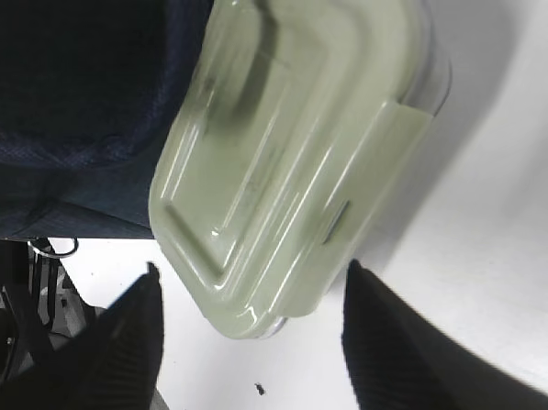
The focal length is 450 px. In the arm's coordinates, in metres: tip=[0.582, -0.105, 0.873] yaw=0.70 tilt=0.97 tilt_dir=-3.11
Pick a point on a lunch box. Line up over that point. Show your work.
Lunch box: at (292, 165)
Spot straight below the gripper: (417, 282)
Offset right in the image ≈ -0.009 m
Offset up in the image ≈ 0.040 m
Image right, in the arm's axes = (cos(yaw), sin(yaw)) = (cos(0.70), sin(0.70)) = (0.765, 0.644)
Image up, in the arm's axes = (-sin(yaw), cos(yaw)) = (-0.644, 0.765)
Move = offset right × image right + offset up × image up = -0.009 × (0.765, 0.644) + 0.040 × (-0.644, 0.765) = (-0.033, 0.025) m
New position = tip + move = (0.582, -0.105) + (-0.033, 0.025) = (0.549, -0.080) m
Distance to move = √((-0.033)² + 0.025²) = 0.041 m
Lined up before moving (within 0.02 m)? 0.041 ≥ 0.02, so no
